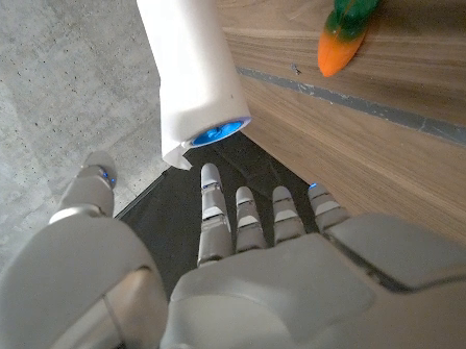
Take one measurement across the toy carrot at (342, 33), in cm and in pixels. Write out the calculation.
True size ≈ 3.6 cm
Edge pixels: (326, 26), (362, 42)
Apparent size = sqrt((362 - 326)^2 + (42 - 26)^2) = 39 px
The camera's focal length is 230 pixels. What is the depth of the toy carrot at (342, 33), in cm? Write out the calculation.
Depth = focal length * true size / apparent size = 230 * 3.6 / 39 = 21.2 cm
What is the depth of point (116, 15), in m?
0.760
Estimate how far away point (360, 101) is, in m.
0.275
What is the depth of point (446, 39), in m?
0.172
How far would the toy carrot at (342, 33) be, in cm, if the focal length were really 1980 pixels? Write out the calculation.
Depth = focal length * true size / apparent size = 1980 * 3.6 / 39 = 182.8 cm
